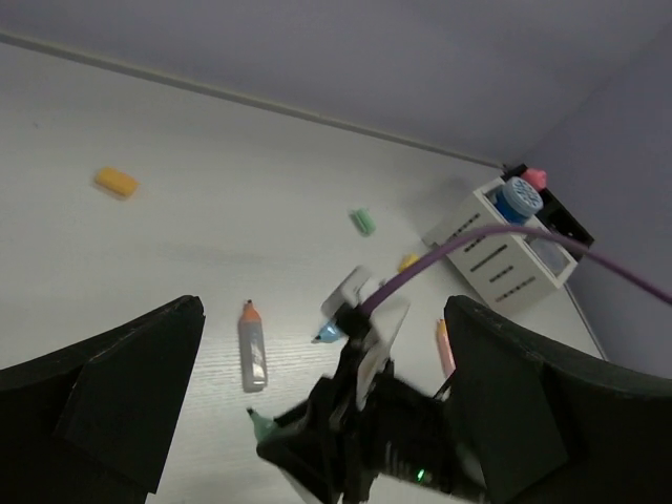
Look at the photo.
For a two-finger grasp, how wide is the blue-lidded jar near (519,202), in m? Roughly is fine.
0.06
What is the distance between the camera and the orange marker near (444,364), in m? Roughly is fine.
0.57
